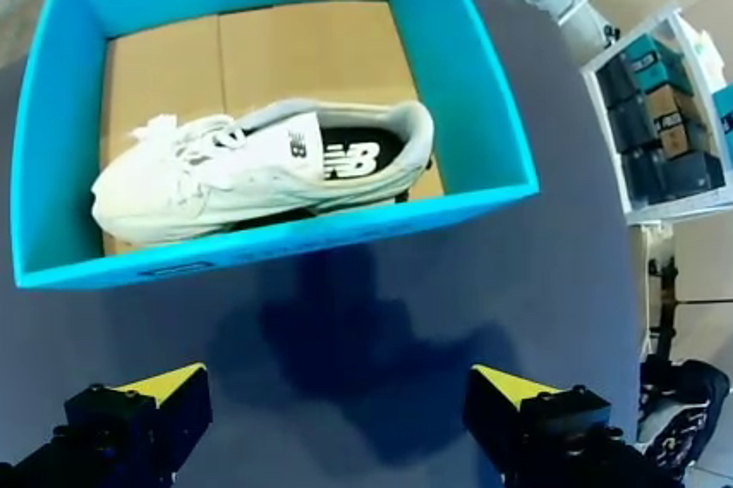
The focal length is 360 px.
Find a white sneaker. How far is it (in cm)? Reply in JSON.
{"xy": [210, 174], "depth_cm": 23.7}
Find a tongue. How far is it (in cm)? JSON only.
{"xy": [290, 145], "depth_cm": 24.3}
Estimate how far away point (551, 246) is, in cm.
38.8
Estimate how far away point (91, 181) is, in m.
0.297
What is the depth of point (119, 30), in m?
0.312
